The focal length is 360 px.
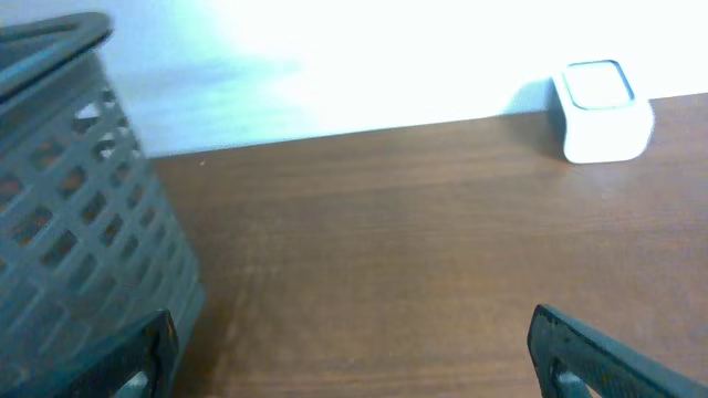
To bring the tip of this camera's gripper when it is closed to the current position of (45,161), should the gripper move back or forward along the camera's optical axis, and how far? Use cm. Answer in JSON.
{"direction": "forward", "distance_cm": 10.8}

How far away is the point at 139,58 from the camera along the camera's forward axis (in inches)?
21.81

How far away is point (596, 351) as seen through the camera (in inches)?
2.74

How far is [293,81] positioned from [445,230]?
33.4cm

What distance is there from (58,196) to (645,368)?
27.4cm

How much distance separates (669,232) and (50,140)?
0.533m

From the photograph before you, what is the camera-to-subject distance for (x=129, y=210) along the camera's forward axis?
27.4 centimetres

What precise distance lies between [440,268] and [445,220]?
72 millimetres

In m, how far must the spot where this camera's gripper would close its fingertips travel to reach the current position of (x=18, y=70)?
0.214

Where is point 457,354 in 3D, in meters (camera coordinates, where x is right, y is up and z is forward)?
(0.089, -0.136, 0.315)

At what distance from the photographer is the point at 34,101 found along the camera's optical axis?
188 mm

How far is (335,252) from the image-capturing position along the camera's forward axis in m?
0.426

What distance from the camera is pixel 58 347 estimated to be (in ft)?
0.677

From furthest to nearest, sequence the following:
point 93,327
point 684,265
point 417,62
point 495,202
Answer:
1. point 417,62
2. point 495,202
3. point 684,265
4. point 93,327

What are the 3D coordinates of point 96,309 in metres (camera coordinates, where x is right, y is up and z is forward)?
(-0.172, -0.072, 0.236)

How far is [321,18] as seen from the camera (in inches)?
19.66

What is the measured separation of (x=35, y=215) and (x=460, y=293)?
33.6cm

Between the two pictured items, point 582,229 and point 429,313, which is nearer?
point 429,313

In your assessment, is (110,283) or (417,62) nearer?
(110,283)

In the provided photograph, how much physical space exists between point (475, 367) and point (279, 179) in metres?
0.373

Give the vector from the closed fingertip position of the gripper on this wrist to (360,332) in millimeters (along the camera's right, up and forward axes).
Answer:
(5, -94, 251)

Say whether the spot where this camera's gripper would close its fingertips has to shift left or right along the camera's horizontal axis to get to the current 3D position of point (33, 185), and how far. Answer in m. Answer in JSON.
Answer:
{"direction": "left", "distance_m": 0.177}

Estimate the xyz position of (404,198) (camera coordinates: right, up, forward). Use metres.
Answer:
(0.064, 0.002, 0.475)

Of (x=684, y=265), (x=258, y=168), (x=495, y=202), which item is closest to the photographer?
(x=684, y=265)

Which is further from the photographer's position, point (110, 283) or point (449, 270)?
point (449, 270)

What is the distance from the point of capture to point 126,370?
7.5 cm

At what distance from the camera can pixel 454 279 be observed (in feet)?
1.223
